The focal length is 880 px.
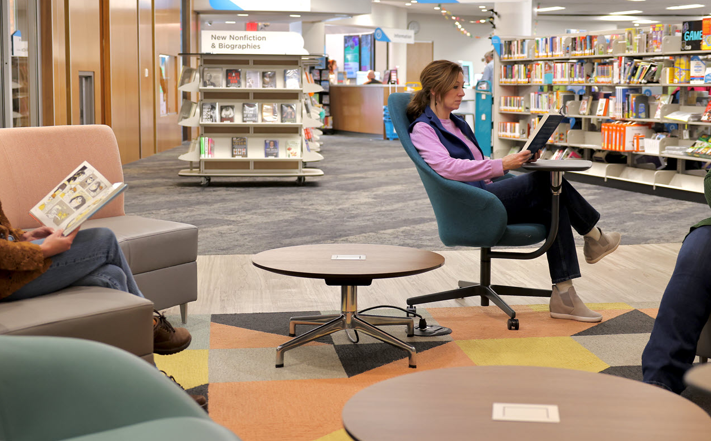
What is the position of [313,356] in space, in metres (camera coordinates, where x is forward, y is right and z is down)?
(3.37, -0.16, 0.51)

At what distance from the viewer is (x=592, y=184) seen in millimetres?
9967

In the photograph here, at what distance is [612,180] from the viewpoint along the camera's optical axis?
977 cm

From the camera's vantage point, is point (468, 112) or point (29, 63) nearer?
point (29, 63)

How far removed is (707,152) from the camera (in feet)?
27.4

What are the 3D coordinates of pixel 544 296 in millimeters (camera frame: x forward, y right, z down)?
(4074, 887, 358)

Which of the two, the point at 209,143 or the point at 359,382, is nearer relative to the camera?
the point at 359,382

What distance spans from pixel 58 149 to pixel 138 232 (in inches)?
22.7

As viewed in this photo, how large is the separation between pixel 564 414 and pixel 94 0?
9.79 meters

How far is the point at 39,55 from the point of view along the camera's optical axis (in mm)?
8793

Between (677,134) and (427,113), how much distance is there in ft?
20.3

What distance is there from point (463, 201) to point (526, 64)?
28.6 ft

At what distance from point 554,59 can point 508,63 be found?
4.14 ft

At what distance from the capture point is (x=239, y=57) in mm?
9479

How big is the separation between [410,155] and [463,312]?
796 millimetres

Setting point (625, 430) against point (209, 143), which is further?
point (209, 143)

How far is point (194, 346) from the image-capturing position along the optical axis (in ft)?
11.6

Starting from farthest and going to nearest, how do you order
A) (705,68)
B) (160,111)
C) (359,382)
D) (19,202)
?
(160,111) → (705,68) → (19,202) → (359,382)

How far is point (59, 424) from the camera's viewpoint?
1.67 metres

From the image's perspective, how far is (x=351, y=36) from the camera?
23418mm

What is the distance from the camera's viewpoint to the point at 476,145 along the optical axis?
417cm

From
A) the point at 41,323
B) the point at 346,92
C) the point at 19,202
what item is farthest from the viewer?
the point at 346,92

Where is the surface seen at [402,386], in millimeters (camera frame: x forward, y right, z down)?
(1872, 101, 351)
